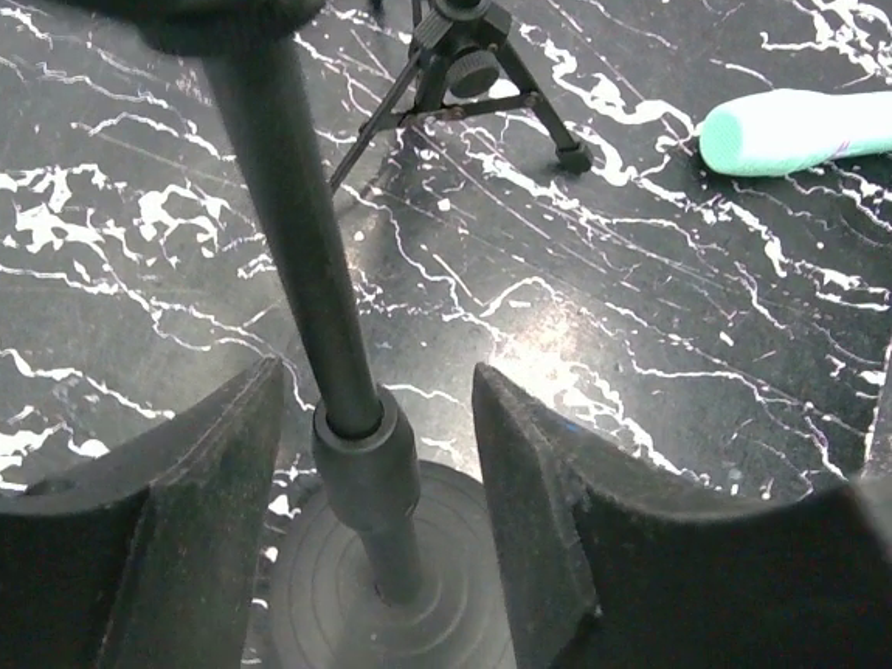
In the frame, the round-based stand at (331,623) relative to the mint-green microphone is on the left.
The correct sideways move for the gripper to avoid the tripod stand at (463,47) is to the left.
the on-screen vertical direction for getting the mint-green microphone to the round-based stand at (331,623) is down
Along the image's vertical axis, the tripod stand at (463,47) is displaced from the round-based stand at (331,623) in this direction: up.
